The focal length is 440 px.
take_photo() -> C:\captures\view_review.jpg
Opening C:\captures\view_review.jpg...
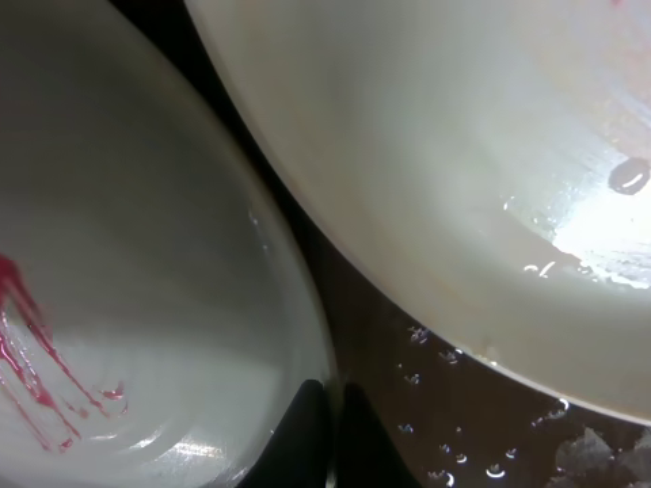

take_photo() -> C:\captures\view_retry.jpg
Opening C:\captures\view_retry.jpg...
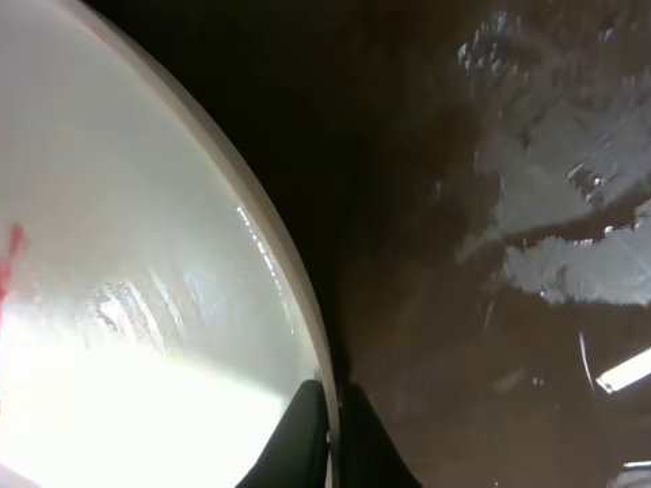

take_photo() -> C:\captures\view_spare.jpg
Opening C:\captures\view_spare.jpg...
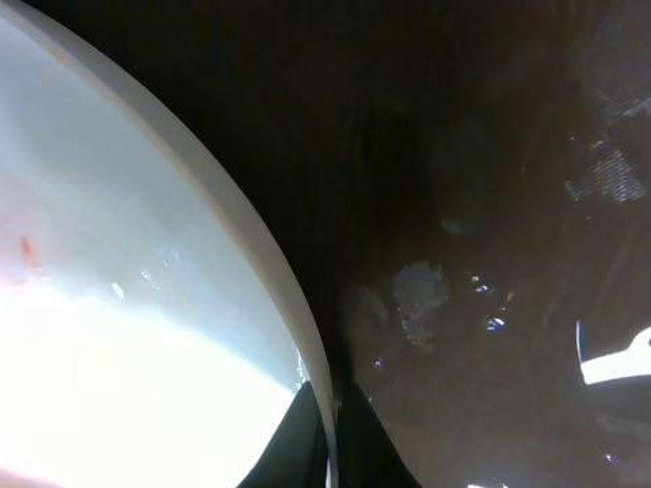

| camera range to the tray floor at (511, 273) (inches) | 3.0 |
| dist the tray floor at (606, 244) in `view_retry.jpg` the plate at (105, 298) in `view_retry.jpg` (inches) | 4.2 |
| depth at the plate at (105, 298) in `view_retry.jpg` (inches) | 4.2 |
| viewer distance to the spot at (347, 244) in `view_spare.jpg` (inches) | 3.3 |
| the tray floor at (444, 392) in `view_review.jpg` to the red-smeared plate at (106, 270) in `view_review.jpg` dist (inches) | 3.5 |
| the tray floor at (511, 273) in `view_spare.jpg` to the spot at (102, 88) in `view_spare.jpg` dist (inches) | 3.2 |
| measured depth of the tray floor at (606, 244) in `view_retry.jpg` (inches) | 2.9 |
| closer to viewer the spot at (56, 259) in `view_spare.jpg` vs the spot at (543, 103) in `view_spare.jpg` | spot at (543, 103) in `view_spare.jpg` |
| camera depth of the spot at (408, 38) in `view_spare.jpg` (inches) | 2.5 |
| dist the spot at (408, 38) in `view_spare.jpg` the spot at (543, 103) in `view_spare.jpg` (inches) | 0.9 |
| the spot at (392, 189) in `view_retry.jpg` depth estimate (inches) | 3.1 |
